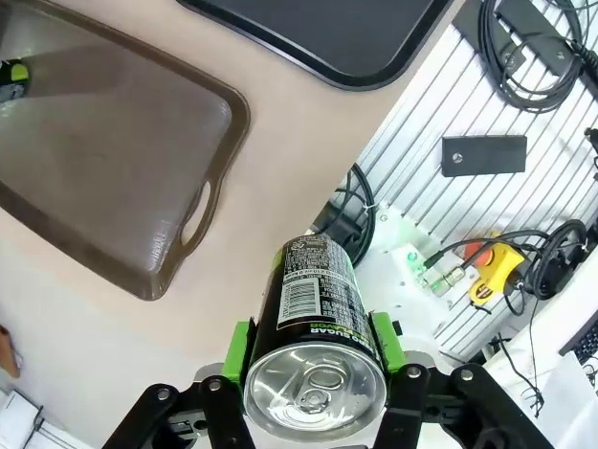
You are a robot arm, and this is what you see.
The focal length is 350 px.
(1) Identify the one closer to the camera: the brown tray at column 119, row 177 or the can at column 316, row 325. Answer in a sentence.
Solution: The can is in front.
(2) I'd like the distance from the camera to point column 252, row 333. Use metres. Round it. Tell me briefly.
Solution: 0.13 m or so.
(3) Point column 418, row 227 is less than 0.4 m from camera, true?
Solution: No.
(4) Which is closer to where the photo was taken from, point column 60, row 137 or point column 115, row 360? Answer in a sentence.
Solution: It looks like point column 60, row 137 is nearer.
